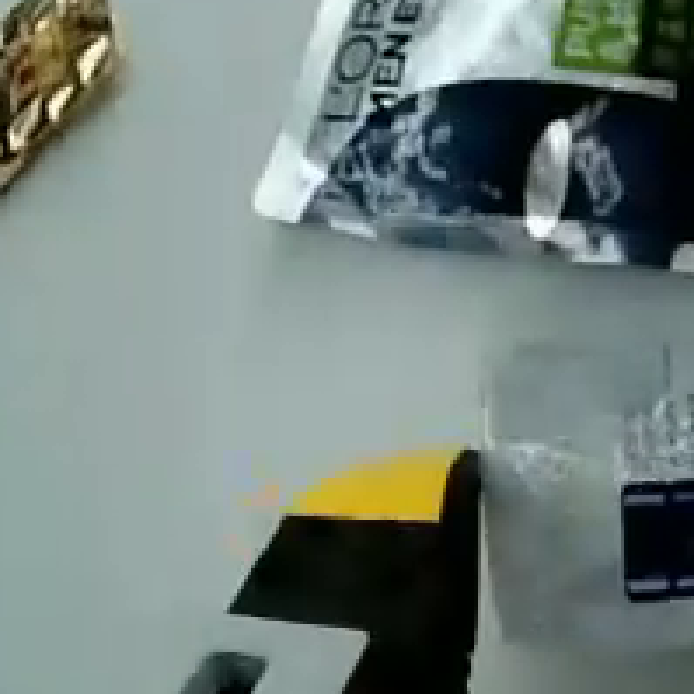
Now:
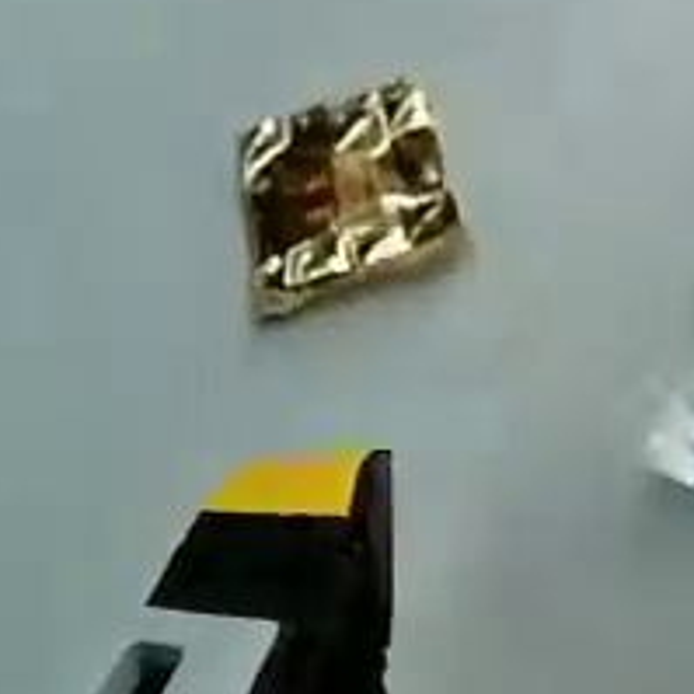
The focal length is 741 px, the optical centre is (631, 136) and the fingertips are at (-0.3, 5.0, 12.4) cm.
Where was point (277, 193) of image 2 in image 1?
[0, 84]
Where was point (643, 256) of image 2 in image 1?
[259, 29]
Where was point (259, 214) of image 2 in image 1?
out of view
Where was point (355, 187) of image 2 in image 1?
[46, 55]
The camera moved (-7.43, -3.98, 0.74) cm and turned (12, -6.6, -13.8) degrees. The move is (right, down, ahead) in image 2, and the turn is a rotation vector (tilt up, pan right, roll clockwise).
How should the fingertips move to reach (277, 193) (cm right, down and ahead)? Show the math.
Match in image 1: (0, 84)
Lens distortion: too large to triangulate
Depth ~ 19.0 cm
Right of the camera ~ -9.9 cm
Down from the camera ~ 1.6 cm
From the fingertips = (right, down, depth) - fingertips = (-9.9, 1.6, 19.0) - (-0.3, 5.0, 12.4) = (-9.6, -3.4, 6.6) cm
Between the fingers? no
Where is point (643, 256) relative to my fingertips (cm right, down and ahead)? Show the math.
Match in image 1: (259, 29)
Lens distortion: too large to triangulate
Depth ~ 17.9 cm
Right of the camera = (x - centre x) * depth / focal length = (643 - 631) * 17.9 / 741 = 0.3 cm
Down from the camera = (y - centre y) * depth / focal length = (256 - 136) * 17.9 / 741 = 2.9 cm
From the fingertips = (right, down, depth) - fingertips = (0.3, 2.9, 17.9) - (-0.3, 5.0, 12.4) = (0.6, -2.1, 5.5) cm
Between the fingers? no
